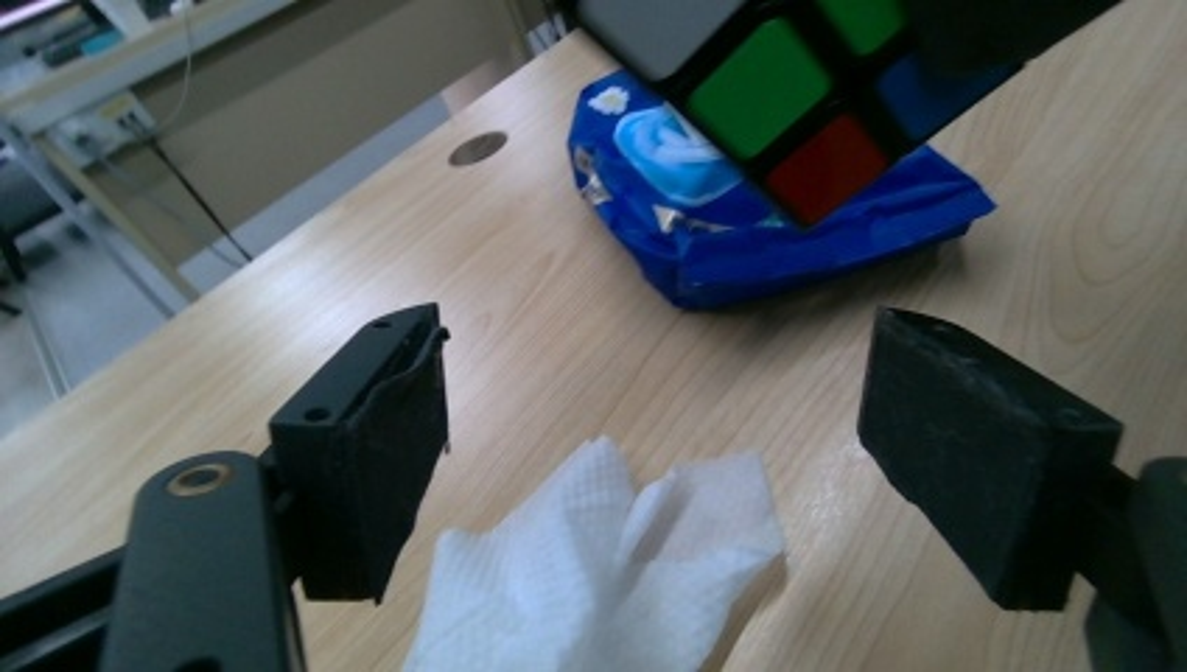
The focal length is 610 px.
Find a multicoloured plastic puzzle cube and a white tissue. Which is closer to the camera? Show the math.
Multicoloured plastic puzzle cube: at (796, 77), depth ≈ 8.4 cm
White tissue: at (600, 583), depth ≈ 18.6 cm
Depths: 8.4 < 18.6
Answer: multicoloured plastic puzzle cube
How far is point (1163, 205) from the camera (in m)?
0.223
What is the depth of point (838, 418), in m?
0.202
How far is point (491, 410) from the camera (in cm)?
25.7
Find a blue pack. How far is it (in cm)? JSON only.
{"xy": [723, 250], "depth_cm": 22.2}
